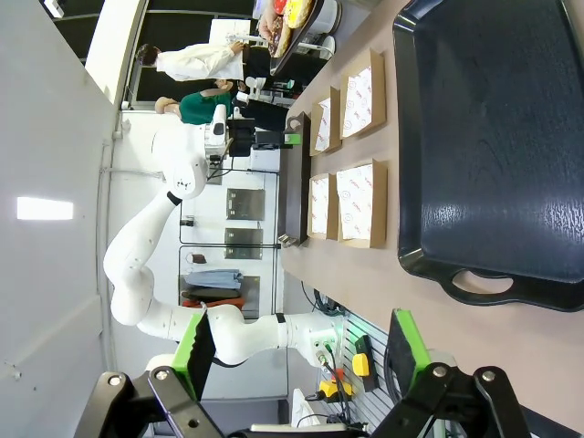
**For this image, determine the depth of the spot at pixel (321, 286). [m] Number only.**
0.80

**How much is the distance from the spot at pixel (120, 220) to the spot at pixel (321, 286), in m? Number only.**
3.78

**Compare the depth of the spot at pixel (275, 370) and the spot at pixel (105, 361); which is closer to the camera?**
spot at pixel (105, 361)

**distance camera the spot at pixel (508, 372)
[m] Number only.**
0.26

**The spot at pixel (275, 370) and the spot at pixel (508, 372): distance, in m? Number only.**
4.46

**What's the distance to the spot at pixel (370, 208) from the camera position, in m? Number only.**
0.52

